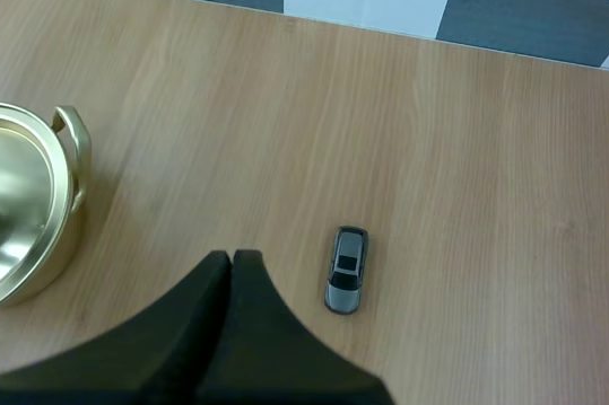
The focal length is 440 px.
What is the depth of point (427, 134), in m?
0.393
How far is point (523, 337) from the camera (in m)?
0.327
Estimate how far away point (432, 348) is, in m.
0.327
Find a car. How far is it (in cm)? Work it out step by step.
Pixel: (351, 239)
Opposite edges: (340, 313), (353, 227)
Apparent size = sqrt((353 - 340)**2 + (313 - 227)**2) = 87 px
Physical size ~ 6.5 cm
Depth = focal length * physical size / apparent size = 440 * 6.5 / 87 = 32.9 cm
